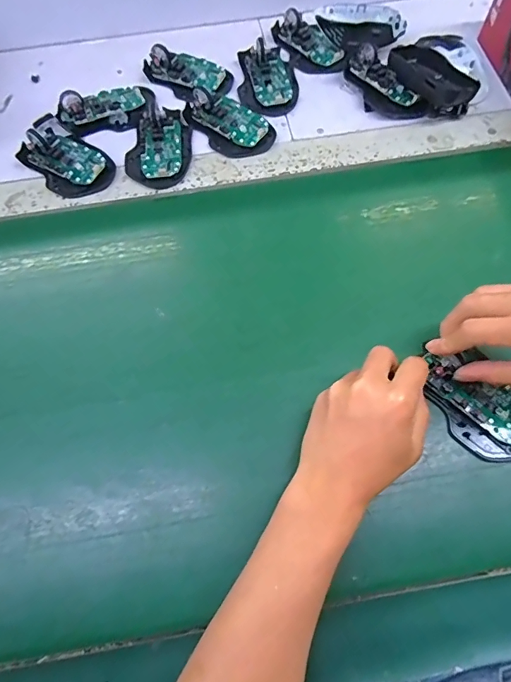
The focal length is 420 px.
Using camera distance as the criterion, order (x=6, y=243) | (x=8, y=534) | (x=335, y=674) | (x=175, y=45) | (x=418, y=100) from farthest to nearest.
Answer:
(x=175, y=45), (x=418, y=100), (x=6, y=243), (x=8, y=534), (x=335, y=674)

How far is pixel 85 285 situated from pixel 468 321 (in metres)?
0.343

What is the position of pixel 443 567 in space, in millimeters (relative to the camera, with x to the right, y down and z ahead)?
(138, 166, 306)

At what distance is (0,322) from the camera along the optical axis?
395 mm

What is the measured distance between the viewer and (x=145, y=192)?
45.9 cm

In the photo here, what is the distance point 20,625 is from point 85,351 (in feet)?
0.695

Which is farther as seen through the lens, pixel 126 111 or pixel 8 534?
pixel 126 111

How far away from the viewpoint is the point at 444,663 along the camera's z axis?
0.282 m

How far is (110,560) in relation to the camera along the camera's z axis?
1.017 feet

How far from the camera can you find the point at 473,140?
476 millimetres

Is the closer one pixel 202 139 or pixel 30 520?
pixel 30 520

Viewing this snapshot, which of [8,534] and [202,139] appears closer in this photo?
[8,534]

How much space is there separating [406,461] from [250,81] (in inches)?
19.09

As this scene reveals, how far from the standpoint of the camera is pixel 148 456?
344 millimetres

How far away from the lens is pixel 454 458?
0.334 metres

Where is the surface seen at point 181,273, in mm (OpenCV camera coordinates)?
(-73, -67, 412)

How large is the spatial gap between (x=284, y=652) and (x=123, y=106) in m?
0.562

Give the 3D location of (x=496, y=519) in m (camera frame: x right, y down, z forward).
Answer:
(0.184, 0.136, 0.318)

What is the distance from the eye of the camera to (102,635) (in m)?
0.295

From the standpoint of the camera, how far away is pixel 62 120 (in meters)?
0.495

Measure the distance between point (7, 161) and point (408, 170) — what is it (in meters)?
0.457

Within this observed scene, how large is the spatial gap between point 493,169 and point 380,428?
359 mm

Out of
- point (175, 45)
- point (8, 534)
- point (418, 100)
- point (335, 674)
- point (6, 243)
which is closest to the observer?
point (335, 674)
